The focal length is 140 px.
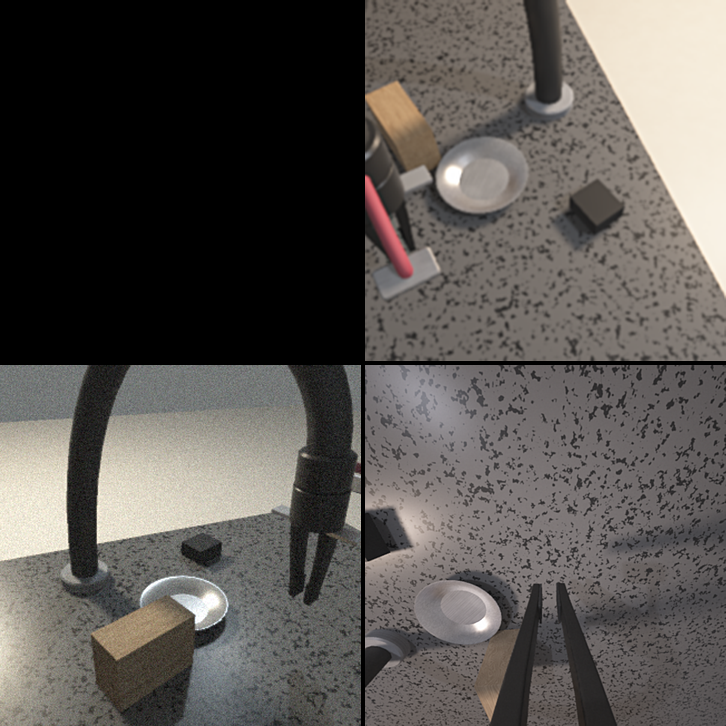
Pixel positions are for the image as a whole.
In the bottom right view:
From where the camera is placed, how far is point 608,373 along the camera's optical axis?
0.160 meters

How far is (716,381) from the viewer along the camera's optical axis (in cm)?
16.5

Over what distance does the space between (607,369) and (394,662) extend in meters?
0.596

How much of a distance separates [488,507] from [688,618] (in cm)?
44.9

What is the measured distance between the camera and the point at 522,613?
0.280 meters

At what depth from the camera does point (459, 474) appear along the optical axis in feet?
0.628

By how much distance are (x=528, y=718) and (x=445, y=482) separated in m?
0.657

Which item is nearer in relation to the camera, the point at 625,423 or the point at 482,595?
the point at 625,423

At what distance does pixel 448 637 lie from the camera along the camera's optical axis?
0.273 m

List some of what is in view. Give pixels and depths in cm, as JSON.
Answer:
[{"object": "block", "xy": [494, 668], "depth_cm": 23.1}, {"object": "plate", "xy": [457, 612], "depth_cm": 27.0}]

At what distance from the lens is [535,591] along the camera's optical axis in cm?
14.5

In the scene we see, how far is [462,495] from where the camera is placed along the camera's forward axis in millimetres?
201

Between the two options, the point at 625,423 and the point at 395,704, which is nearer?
the point at 625,423

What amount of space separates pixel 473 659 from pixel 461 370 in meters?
0.492

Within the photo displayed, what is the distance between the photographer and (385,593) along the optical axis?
255 mm

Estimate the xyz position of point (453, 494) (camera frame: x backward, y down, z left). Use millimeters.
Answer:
(-200, -72, 131)

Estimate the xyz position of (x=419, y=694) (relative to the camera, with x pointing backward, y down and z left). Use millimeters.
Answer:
(-368, 388, 326)

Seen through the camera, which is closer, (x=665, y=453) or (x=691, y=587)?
(x=665, y=453)
